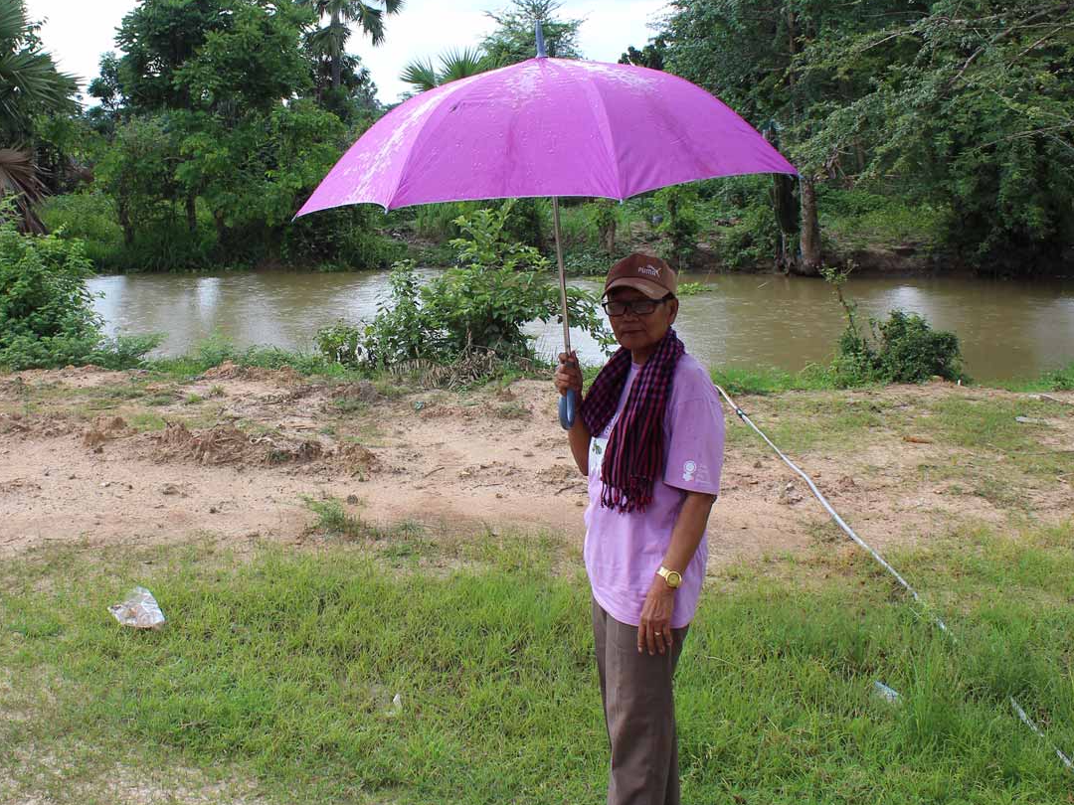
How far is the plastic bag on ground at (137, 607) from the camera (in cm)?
365.4
